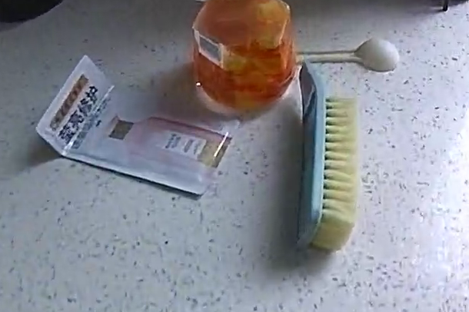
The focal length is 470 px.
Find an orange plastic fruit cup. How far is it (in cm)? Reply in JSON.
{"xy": [244, 54], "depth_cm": 25.9}
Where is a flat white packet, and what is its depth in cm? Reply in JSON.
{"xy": [136, 139], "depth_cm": 29.3}
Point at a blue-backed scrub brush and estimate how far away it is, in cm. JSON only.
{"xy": [324, 166], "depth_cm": 23.7}
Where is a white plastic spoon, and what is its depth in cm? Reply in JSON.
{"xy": [363, 54], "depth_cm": 31.2}
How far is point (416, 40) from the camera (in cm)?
32.5
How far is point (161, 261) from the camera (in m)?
0.255
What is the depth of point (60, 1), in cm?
38.4
